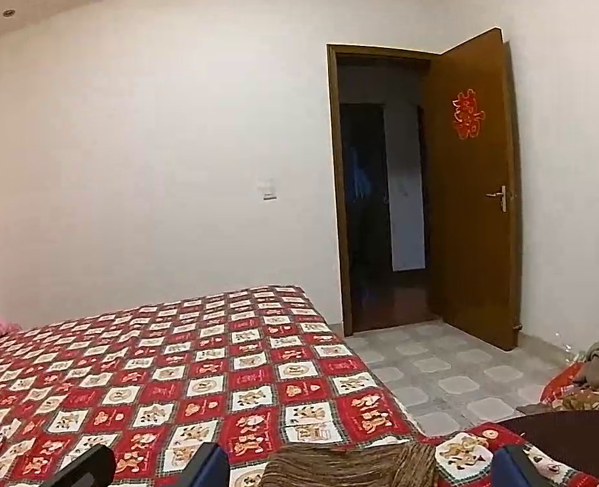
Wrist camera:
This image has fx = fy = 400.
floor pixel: [496, 379]
